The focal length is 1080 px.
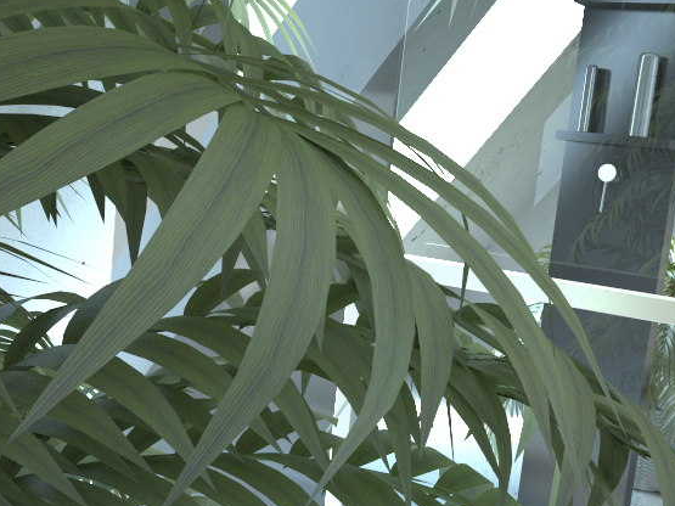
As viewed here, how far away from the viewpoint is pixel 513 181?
1.55m

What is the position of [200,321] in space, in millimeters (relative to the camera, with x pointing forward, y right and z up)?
(423, -54, -27)

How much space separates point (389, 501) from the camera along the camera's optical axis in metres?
0.46

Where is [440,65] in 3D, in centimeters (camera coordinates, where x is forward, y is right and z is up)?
(160, 15, 27)

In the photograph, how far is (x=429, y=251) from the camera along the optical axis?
1622 millimetres

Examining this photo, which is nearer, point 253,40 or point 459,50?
point 253,40

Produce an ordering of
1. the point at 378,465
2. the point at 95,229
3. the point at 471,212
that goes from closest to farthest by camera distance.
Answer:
the point at 471,212 → the point at 378,465 → the point at 95,229

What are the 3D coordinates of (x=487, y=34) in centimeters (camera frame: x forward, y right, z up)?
(156, 21, 31)

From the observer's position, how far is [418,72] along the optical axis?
1621 mm

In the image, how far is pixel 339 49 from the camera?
1.69 meters

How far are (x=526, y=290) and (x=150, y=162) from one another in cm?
105

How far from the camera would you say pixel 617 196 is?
1.47 metres

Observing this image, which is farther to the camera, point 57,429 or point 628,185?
point 628,185

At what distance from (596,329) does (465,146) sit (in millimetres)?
324

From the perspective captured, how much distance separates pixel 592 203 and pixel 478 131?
20 centimetres

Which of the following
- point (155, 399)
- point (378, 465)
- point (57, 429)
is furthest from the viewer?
point (378, 465)

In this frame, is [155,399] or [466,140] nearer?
[155,399]

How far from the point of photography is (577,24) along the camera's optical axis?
149 centimetres

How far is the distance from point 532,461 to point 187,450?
1.23m

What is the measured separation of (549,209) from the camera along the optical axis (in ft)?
4.99

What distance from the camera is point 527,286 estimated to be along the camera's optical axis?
4.61 ft

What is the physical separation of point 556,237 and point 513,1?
0.34 meters

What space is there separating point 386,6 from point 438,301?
1310 millimetres
